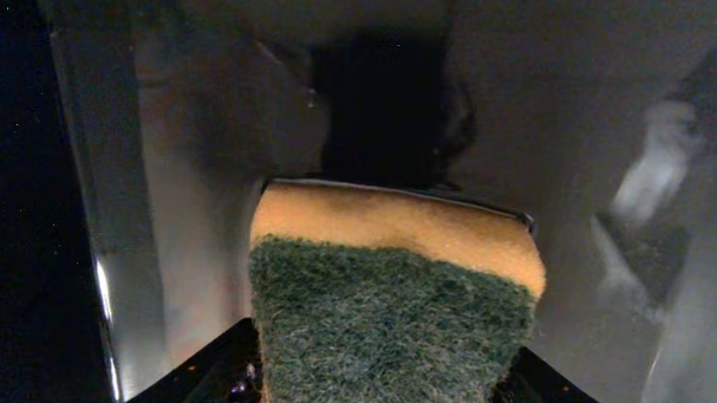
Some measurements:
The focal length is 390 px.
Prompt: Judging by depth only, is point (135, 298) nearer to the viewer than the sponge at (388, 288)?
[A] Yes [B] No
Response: [B] No

